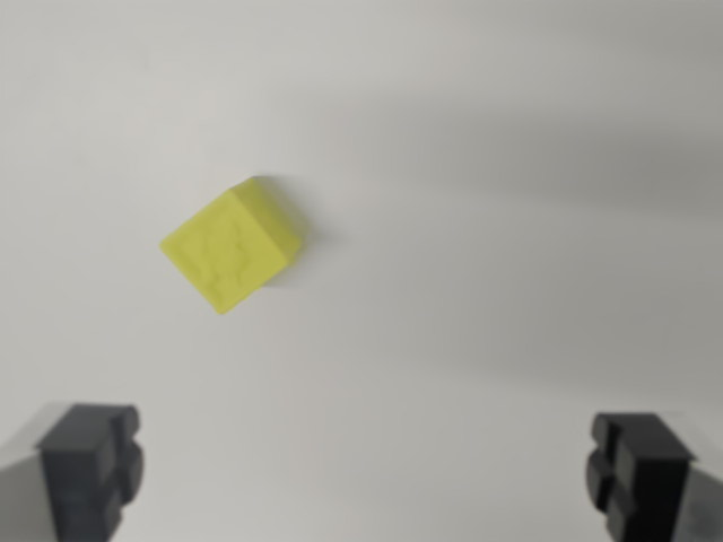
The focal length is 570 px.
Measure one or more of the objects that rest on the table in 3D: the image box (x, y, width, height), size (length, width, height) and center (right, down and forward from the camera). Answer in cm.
yellow cube: [160, 178, 142, 136], [5.9, 5.4, 5.2], [-7.5, -1.9, 35.3] cm

